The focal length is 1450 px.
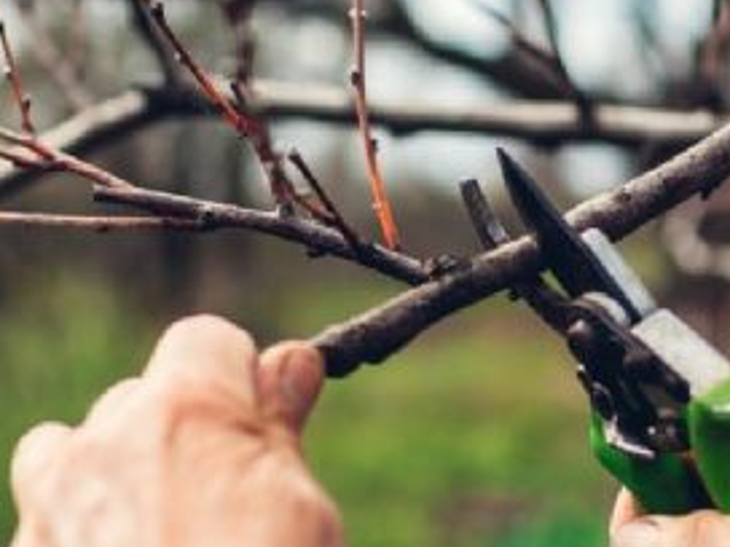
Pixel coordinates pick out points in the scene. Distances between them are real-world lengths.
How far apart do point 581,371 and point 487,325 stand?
19.8 meters

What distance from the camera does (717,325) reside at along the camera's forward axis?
5318 mm

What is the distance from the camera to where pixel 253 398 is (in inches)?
41.6

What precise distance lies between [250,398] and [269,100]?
1.04 metres

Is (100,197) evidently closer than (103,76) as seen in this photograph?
Yes

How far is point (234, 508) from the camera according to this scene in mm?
947

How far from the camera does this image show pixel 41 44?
217cm

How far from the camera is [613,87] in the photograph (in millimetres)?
6257

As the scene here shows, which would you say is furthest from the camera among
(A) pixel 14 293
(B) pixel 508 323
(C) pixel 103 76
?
(B) pixel 508 323

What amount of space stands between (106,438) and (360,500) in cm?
778

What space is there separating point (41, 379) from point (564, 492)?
416 cm

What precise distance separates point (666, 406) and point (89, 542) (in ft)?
1.73

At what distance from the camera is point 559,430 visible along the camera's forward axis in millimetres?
12967

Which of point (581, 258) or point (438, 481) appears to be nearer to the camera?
point (581, 258)

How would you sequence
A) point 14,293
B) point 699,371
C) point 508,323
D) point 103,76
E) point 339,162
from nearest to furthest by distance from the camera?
point 699,371
point 103,76
point 14,293
point 339,162
point 508,323

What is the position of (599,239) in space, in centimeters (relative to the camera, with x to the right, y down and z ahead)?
(20, -3, 120)

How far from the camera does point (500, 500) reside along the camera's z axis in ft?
33.2

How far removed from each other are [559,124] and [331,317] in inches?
584

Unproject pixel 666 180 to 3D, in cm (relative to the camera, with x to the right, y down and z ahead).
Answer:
(24, -7, 114)

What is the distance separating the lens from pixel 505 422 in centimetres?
1354

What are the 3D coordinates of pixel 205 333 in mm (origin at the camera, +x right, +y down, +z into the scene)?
(-118, 45, 1095)

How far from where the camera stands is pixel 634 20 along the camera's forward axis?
270 centimetres

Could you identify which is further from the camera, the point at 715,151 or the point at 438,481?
the point at 438,481
